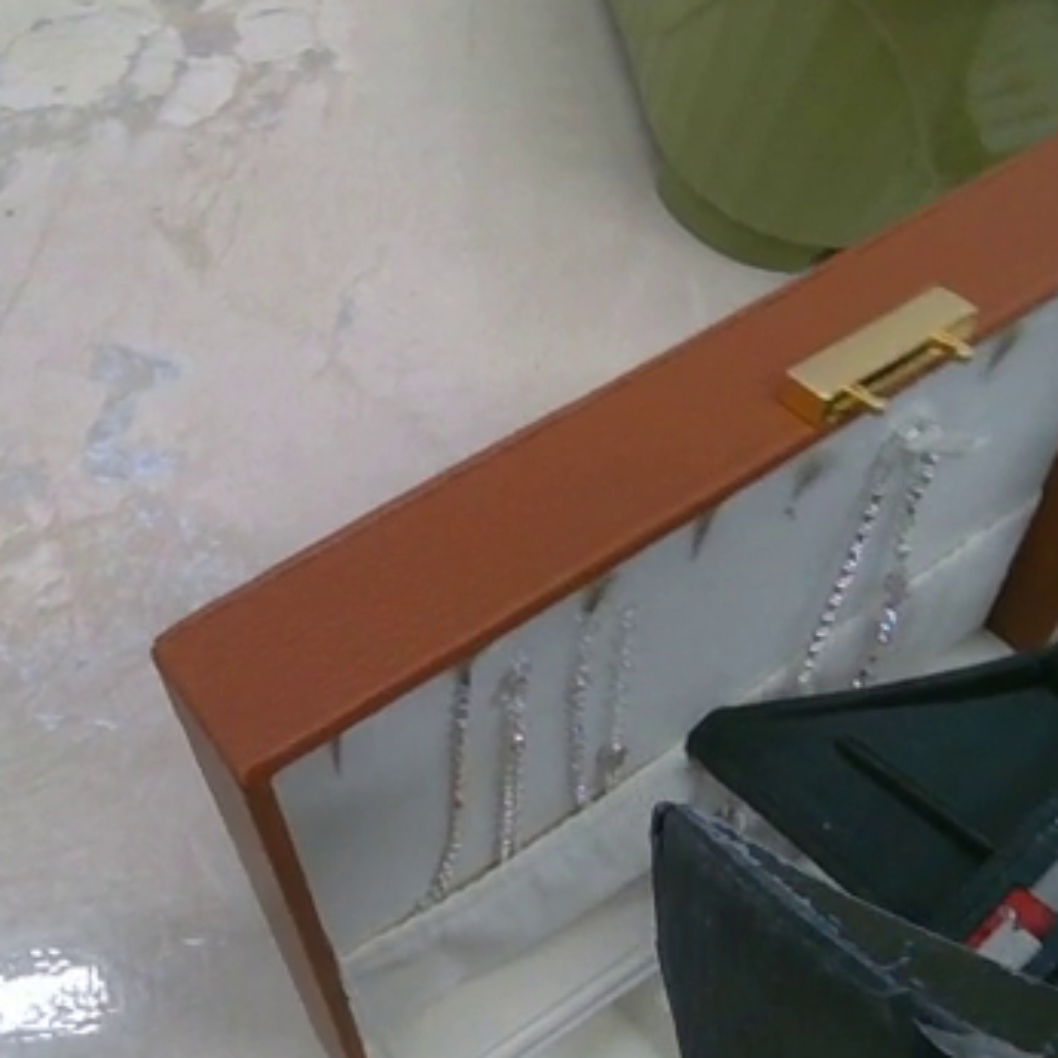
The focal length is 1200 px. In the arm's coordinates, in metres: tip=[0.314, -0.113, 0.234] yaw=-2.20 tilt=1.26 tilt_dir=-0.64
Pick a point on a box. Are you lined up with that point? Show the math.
Box: at (438, 713)
Going straight down, the gripper lands at: (299, 1020)
Error right in the picture ≈ 0.023 m
Error up in the picture ≈ 0.033 m
Picture right, in the arm's axes = (cos(yaw), sin(yaw)) = (cos(-2.20), sin(-2.20)) = (-0.589, -0.808)
Picture up, in the arm's axes = (-sin(yaw), cos(yaw)) = (0.808, -0.589)
Move = error right × picture right + error up × picture up = 0.023 × (-0.589, -0.808) + 0.033 × (0.808, -0.589) = (0.013, -0.038) m
Goal = tip + move = (0.314, -0.113) + (0.013, -0.038) = (0.327, -0.151) m
Distance to move = √(0.013² + (-0.038)²) = 0.040 m
Lined up (within 0.02 m)? 0.040 ≥ 0.02, so no
